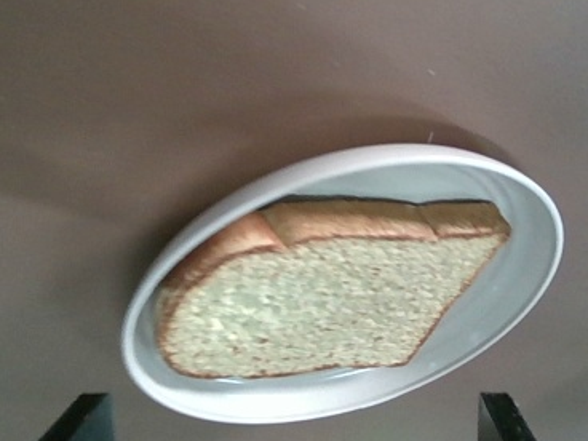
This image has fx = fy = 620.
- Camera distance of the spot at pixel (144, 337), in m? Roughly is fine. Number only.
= 0.26
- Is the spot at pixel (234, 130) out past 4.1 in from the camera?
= yes
